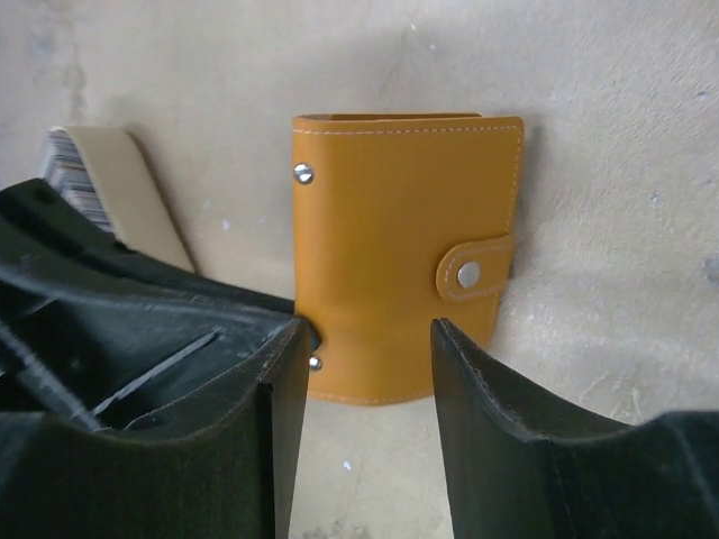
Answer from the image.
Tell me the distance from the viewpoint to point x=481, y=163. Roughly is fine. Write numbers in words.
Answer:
sixteen centimetres
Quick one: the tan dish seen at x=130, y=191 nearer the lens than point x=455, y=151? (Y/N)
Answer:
N
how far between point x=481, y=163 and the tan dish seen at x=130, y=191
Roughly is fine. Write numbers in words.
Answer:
twenty-six centimetres
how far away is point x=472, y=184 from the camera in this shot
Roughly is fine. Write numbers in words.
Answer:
sixteen centimetres
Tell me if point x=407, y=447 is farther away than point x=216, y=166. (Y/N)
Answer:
N
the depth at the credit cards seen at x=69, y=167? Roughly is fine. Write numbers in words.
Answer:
thirty-two centimetres
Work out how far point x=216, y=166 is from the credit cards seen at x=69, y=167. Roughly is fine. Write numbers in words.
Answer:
ten centimetres
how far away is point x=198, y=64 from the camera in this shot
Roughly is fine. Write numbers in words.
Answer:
twenty-nine centimetres
